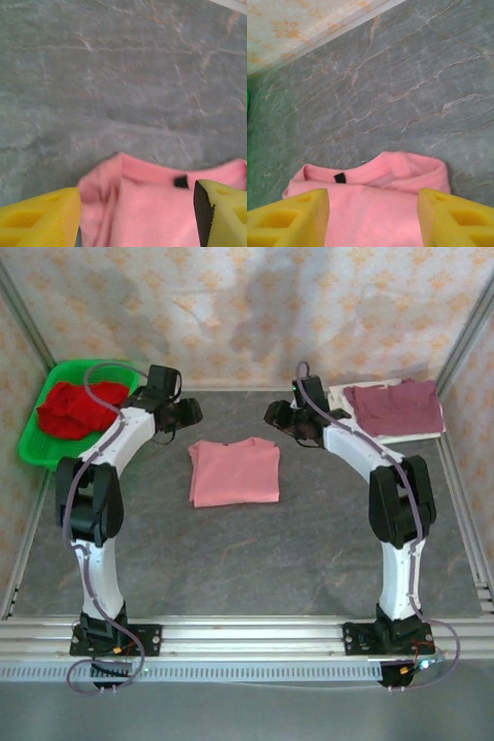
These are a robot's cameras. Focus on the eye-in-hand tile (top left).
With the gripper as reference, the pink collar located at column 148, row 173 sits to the right.
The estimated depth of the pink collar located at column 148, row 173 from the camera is 8.8 inches.
